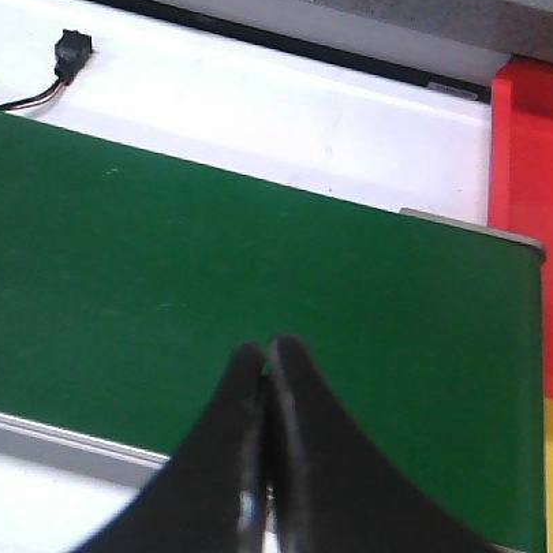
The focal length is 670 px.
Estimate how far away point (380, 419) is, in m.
0.290
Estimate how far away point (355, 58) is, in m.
0.510
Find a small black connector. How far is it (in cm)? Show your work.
Pixel: (73, 48)
Opposite edges: (55, 48), (83, 64)
Size in the image = √((83 - 55)² + (64 - 48)²) = 32 px
Physical size ≈ 2.1 cm
Distance = focal length × physical size / size in the image = 670 × 2.1 / 32 = 44.0 cm
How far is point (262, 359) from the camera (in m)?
0.104
